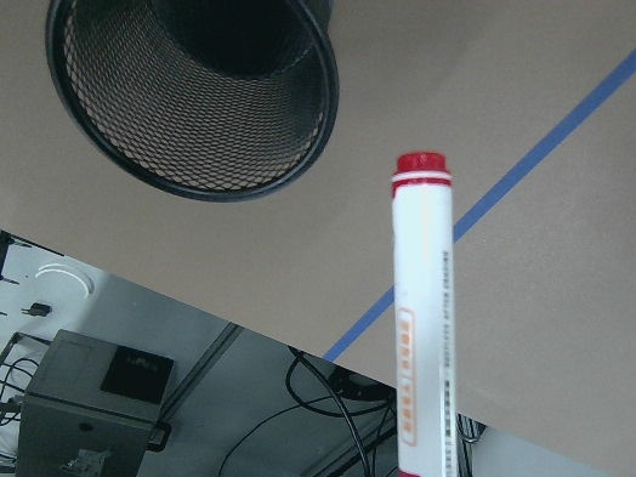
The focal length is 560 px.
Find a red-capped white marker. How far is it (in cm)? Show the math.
Pixel: (421, 179)
Edges: (397, 367), (453, 366)
Size in pixels = √((453 − 397)² + (367 − 366)²) = 56 px
Physical size ≈ 1.3 cm
Distance = focal length × physical size ÷ size in pixels = 560 × 1.3 ÷ 56 = 13.0 cm
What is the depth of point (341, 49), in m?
0.279
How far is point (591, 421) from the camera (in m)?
0.541
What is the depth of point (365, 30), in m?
0.273
